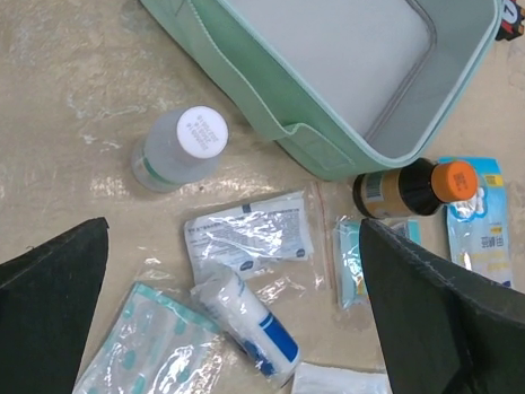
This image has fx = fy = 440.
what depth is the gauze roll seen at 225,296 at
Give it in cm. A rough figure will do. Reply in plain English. 28 centimetres.
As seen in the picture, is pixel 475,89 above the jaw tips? Yes.
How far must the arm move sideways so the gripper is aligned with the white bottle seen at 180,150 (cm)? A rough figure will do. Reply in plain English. Something like 3 centimetres to the left.
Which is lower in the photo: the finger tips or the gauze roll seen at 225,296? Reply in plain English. In the photo, the gauze roll seen at 225,296 appears lower than the finger tips.
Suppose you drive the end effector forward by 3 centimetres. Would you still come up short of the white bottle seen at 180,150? Yes
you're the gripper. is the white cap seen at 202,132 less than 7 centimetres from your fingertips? No
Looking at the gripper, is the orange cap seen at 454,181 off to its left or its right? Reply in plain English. Right, that's it.
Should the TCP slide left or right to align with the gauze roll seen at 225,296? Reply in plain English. Easy: left.
